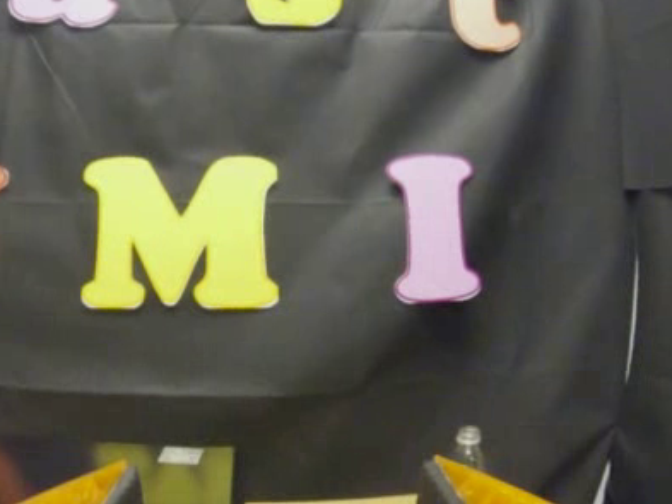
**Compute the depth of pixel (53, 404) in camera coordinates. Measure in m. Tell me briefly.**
The camera is separated from pixel (53, 404) by 0.871 metres.

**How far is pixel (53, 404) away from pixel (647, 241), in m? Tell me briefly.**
Taking depth into account, pixel (53, 404) and pixel (647, 241) are 1.219 metres apart.

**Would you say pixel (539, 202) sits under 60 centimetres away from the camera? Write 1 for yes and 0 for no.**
0

